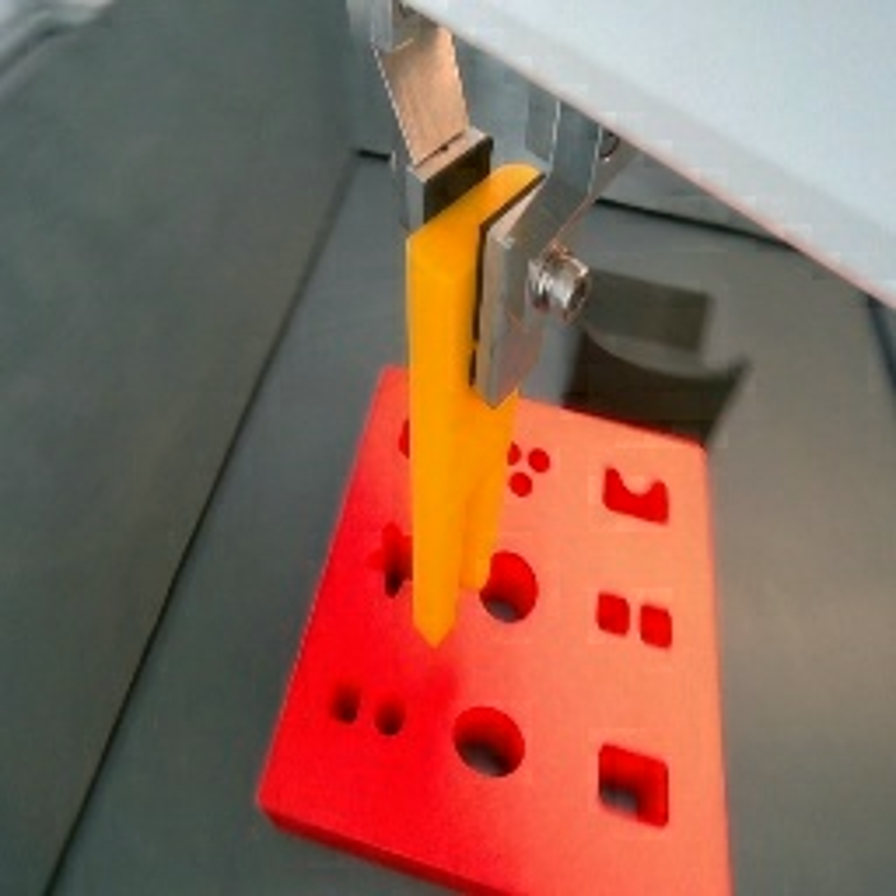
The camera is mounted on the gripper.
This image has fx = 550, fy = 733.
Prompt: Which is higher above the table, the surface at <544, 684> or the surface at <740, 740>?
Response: surface at <544, 684>

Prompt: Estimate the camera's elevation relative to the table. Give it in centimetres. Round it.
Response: 34

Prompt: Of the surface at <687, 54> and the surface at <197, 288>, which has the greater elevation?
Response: surface at <687, 54>

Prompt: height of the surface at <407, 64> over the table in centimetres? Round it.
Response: 29

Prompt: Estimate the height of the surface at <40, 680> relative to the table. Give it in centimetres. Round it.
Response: 4

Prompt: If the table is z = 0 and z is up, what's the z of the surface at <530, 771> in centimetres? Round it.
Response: 5

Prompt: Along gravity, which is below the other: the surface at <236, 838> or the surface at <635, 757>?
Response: surface at <236, 838>

